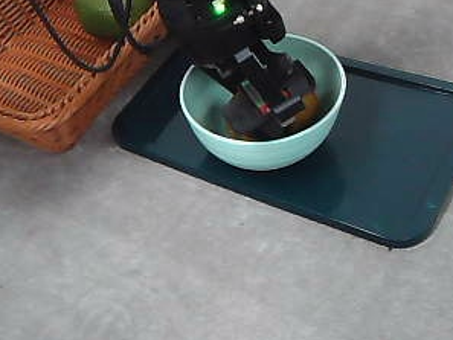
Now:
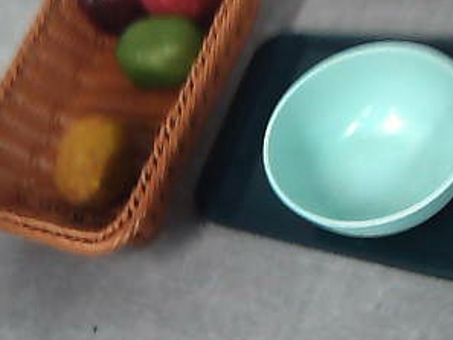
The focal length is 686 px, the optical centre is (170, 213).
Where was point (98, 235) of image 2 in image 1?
[29, 115]
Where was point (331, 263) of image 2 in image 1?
[212, 189]
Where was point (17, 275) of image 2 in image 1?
out of view
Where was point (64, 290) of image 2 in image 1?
out of view
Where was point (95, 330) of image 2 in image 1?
out of view
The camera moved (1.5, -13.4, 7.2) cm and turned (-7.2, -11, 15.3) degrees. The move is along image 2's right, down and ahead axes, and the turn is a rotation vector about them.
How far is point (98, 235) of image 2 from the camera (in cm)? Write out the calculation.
Match in image 1: (29, 115)
Lens distortion: small
Corrected for the turn = (29, 115) rotated by (7.2, 11, -15.3) degrees = (127, 53)
Shift in y = 53 - 235 = -182 px
Pixels from centre = 53 - 213 = -160 px
Depth = (focal length · move down - pixels from centre · move ahead) / shift = (686 · (-13.4) - (-160) · 7.2) / (-182) = (-9192.4 - (-1152)) / (-182) = -8040.4 / (-182) = 44.2 cm
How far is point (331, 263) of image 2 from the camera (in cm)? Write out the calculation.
Match in image 1: (212, 189)
Lens distortion: small
Corrected for the turn = (212, 189) rotated by (7.2, 11, -15.3) degrees = (327, 72)
Shift in y = 72 - 263 = -191 px
Pixels from centre = 72 - 213 = -141 px
Depth = (focal length · move down - pixels from centre · move ahead) / shift = (686 · (-13.4) - (-141) · 7.2) / (-191) = (-9192.4 - (-1015.2)) / (-191) = -8177.2 / (-191) = 42.8 cm
